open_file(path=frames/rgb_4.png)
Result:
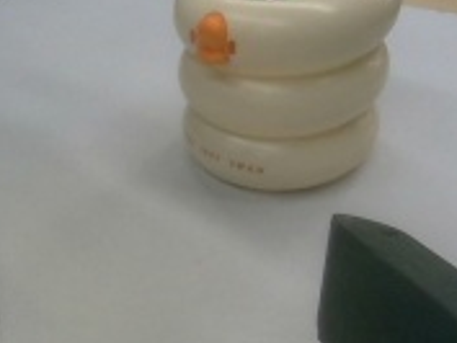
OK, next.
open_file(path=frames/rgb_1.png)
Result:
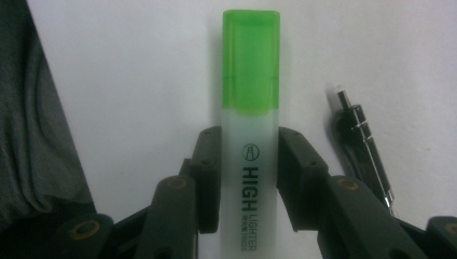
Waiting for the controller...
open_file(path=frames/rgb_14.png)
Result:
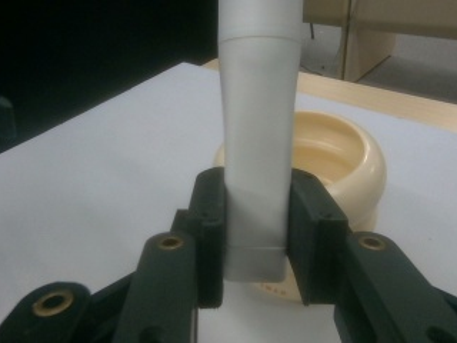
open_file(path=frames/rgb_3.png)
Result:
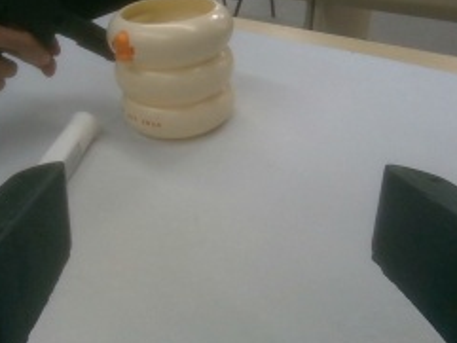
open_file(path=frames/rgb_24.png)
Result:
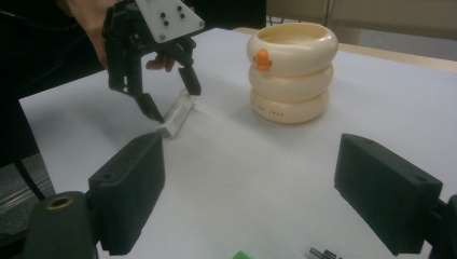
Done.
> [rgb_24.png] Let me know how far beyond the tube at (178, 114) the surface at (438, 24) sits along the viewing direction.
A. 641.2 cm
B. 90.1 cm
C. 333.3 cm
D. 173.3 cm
B.
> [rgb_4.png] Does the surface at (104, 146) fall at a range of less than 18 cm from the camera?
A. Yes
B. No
B.
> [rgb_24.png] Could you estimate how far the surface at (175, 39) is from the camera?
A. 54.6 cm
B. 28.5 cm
B.
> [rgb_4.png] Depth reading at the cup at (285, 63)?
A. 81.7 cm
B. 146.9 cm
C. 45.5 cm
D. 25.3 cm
D.
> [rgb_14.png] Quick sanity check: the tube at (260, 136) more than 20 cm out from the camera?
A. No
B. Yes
A.
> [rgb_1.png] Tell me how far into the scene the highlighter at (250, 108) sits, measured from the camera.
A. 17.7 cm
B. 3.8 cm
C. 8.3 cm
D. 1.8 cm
C.
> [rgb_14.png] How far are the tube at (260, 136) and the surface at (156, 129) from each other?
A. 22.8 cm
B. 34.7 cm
B.
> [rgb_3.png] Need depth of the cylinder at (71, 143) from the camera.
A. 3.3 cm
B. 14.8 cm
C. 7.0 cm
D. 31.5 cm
D.
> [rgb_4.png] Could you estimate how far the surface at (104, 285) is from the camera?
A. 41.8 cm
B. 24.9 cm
B.
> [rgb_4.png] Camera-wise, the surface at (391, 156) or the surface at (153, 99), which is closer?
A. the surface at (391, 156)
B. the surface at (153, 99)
A.
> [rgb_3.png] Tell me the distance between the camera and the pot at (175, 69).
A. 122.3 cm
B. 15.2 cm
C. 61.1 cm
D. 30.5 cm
D.
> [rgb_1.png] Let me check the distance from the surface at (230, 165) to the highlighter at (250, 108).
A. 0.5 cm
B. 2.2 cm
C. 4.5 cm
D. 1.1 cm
B.
